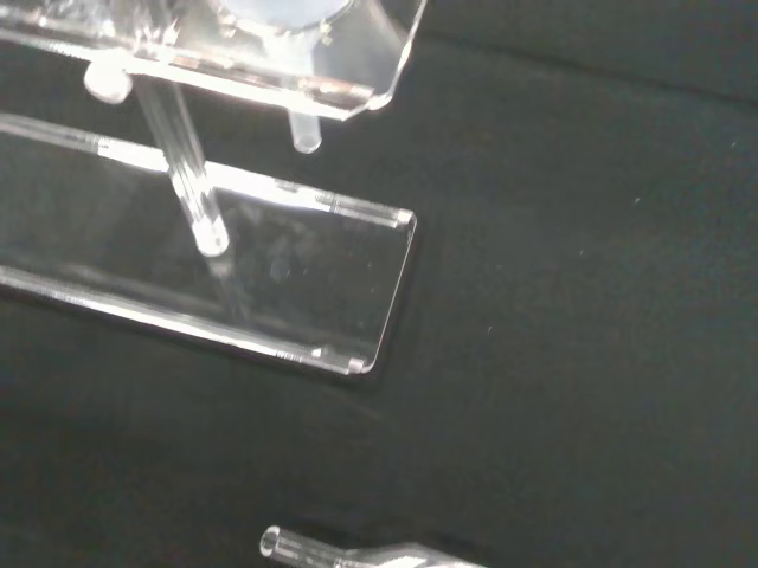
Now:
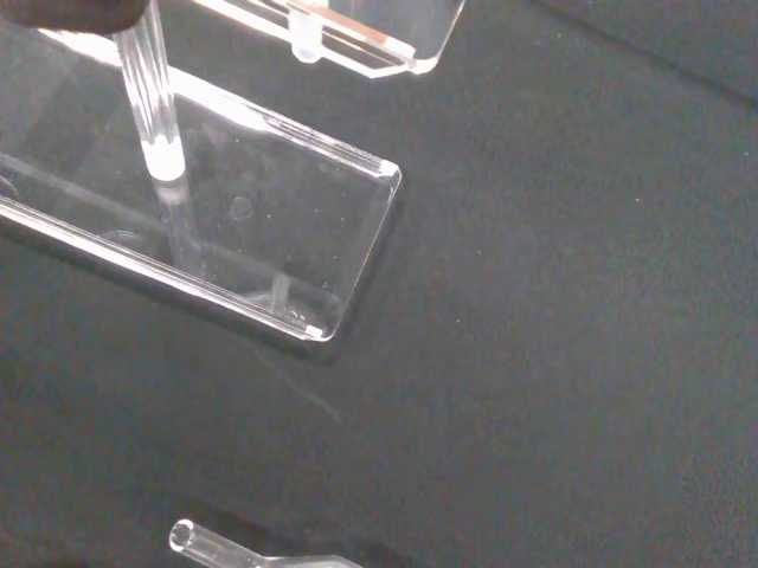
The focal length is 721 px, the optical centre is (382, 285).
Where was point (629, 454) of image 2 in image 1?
[670, 428]
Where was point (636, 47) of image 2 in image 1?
[612, 70]
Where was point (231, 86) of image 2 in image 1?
[260, 169]
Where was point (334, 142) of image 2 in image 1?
[354, 202]
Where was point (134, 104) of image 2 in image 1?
[180, 195]
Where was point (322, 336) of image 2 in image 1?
[364, 367]
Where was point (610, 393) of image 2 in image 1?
[641, 375]
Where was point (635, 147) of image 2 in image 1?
[626, 155]
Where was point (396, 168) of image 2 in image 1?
[411, 215]
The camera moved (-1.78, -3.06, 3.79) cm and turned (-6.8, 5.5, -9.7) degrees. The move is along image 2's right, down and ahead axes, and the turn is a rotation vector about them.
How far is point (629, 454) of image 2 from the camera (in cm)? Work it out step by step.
In image 1: (670, 428)
Lens distortion: small
Corrected for the turn = (670, 428) rotated by (6.8, -5.5, 9.7) degrees = (569, 376)
Parallax in y = 376 − 454 = -78 px
Pixels from centre = 376 − 285 = 91 px
Depth = (focal length × move down − pixels from centre × move ahead) ÷ parallax = (721 × (-3.06) − 91 × 3.79) ÷ (-78) = (-2206.26 − 344.89) ÷ (-78) = -2551.15 ÷ (-78) = 32.7 cm
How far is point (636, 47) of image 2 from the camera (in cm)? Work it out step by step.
In image 1: (612, 70)
Lens distortion: small
Corrected for the turn = (612, 70) rotated by (6.8, -5.5, 9.7) degrees = (586, 18)
Parallax in x = 586 − 636 = -50 px
Pixels from centre = 586 − 382 = 204 px
Depth = (focal length × move right − pixels from centre × move ahead) ÷ parallax = (721 × (-1.78) − 204 × 3.79) ÷ (-50) = (-1283.38 − 773.16) ÷ (-50) = -2056.54 ÷ (-50) = 41.1 cm
